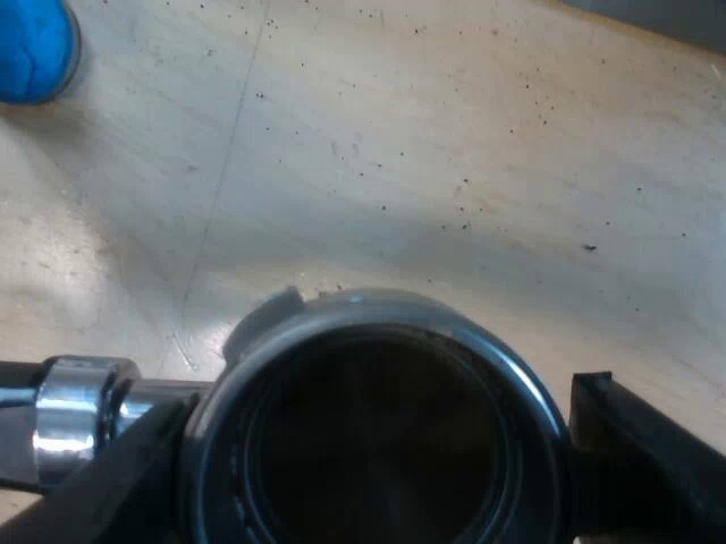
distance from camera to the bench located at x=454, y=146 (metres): 0.264
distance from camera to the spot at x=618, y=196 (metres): 0.258
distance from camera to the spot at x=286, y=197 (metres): 0.275
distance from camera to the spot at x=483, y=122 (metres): 0.262
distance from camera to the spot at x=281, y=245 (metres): 0.276
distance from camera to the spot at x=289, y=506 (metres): 0.120
